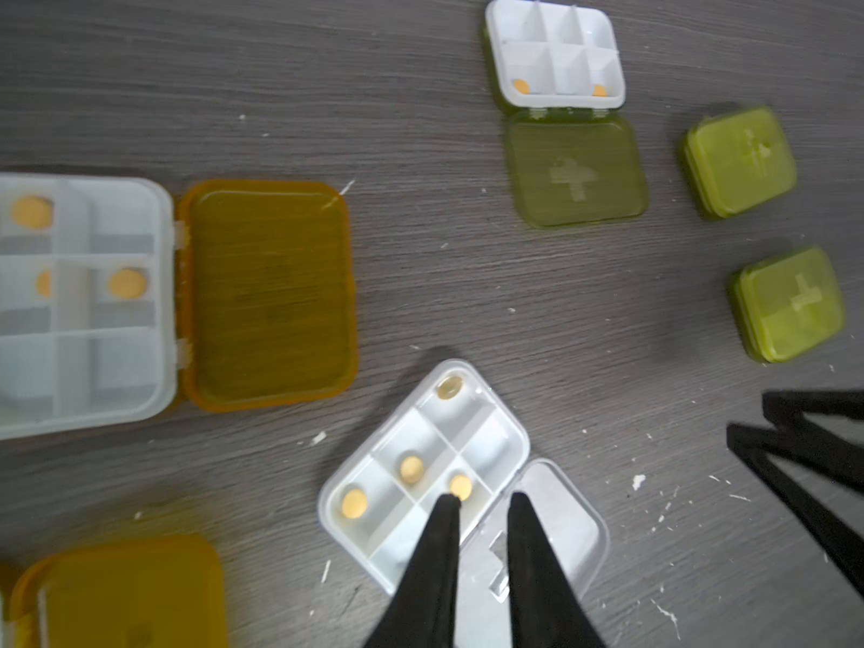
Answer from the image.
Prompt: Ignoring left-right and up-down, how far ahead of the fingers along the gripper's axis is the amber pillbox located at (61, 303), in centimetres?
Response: Roughly 6.2 centimetres.

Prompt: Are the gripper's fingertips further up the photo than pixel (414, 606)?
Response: Yes.

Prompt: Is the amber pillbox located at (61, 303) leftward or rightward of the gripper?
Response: left

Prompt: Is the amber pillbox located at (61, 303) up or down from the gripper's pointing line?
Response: Up.

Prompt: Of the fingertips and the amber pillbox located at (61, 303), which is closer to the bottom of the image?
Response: The fingertips.

